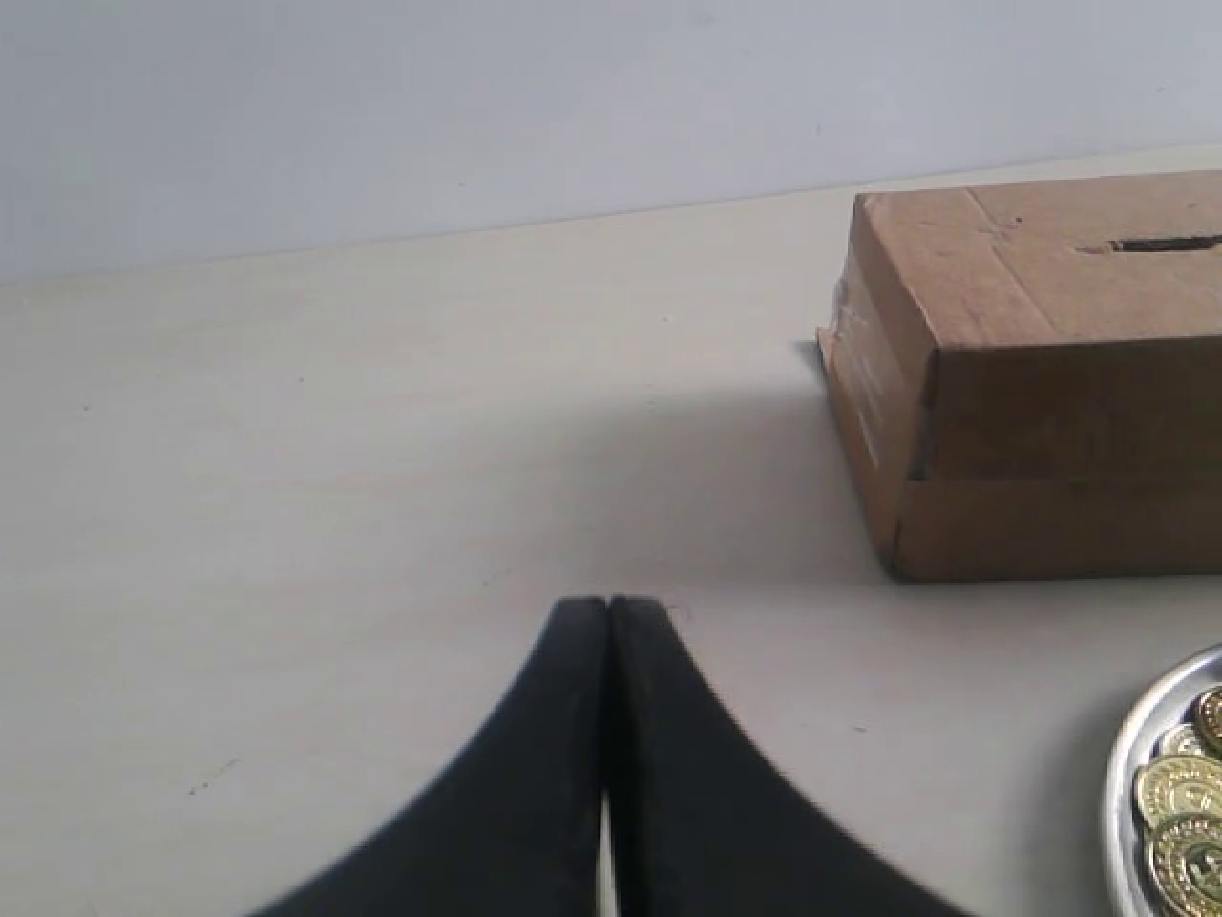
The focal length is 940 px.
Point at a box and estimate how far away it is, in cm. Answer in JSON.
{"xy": [1060, 430], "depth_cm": 31.5}
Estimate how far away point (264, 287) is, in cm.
63.3
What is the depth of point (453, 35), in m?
0.60
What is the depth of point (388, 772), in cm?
31.6
